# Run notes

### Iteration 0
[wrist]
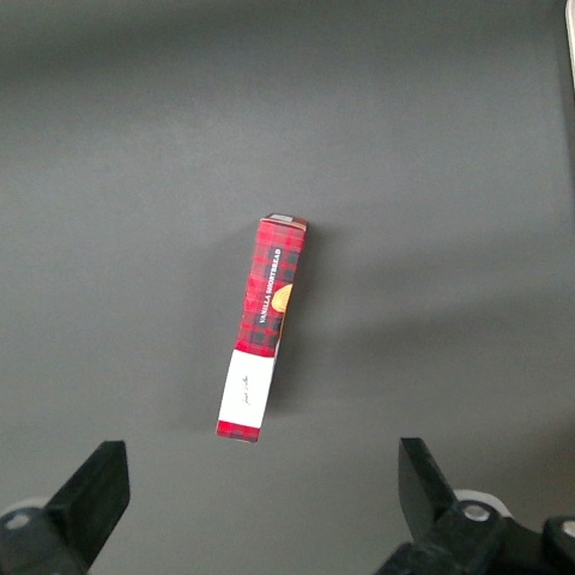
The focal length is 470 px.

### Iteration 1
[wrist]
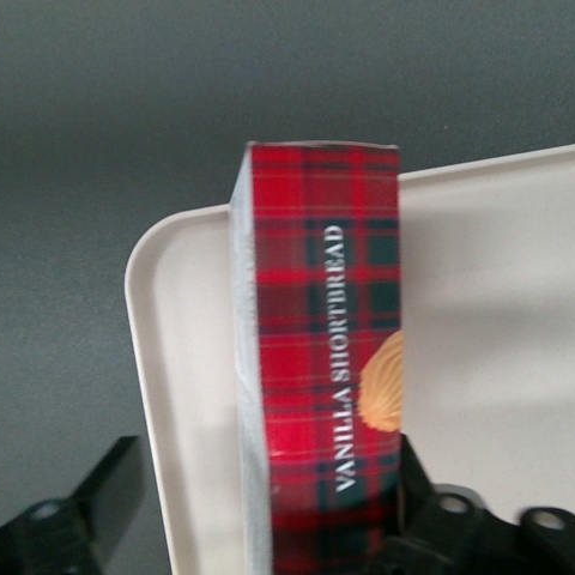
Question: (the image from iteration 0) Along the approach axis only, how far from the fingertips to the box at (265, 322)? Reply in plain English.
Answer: The box at (265, 322) is 0.253 m ahead.

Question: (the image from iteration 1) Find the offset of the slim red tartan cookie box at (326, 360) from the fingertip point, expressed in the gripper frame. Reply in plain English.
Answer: That's 0.020 m to the right, 0.042 m up and 0.036 m back.

